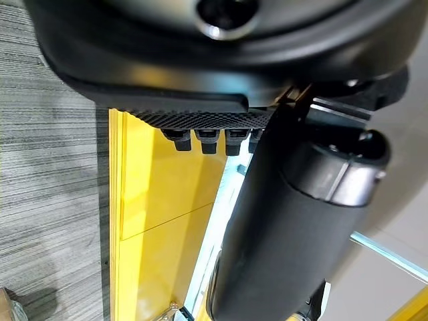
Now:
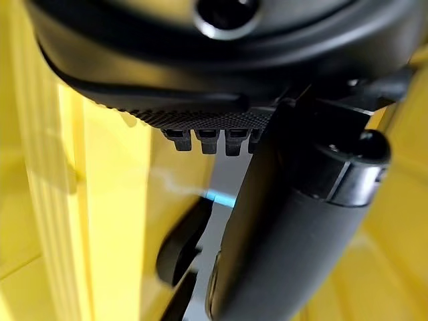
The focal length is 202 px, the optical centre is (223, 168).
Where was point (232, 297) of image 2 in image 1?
on the gripper
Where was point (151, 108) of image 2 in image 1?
on the gripper
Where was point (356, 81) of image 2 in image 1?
on the gripper
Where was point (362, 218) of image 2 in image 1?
on the gripper
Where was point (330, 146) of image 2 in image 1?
on the gripper
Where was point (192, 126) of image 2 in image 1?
on the gripper
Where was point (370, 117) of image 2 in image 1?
on the gripper
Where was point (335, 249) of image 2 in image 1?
on the gripper
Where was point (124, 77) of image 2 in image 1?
on the gripper
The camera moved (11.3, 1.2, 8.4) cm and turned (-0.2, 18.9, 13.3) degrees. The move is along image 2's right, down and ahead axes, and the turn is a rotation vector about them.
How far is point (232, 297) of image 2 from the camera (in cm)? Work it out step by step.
Match in image 1: it moves with the camera, so can't triangulate
Estimated depth: about 8.4 cm
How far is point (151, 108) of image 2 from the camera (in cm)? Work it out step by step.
Match in image 1: it moves with the camera, so can't triangulate
Estimated depth: about 7.6 cm
